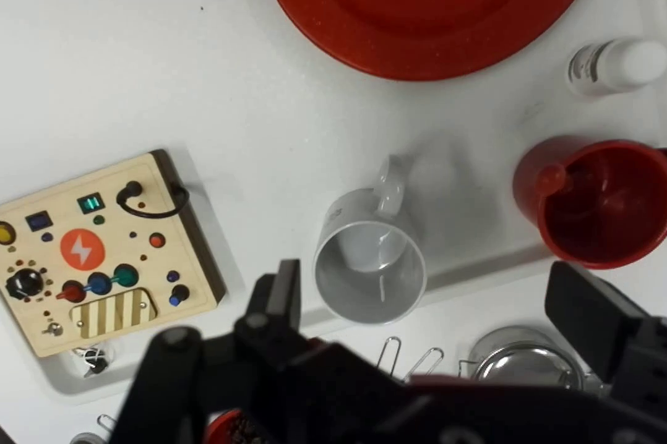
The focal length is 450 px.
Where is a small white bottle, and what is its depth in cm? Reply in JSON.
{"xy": [615, 64], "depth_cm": 29.7}
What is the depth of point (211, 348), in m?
0.110
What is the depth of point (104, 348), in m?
0.461
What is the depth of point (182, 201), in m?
0.392
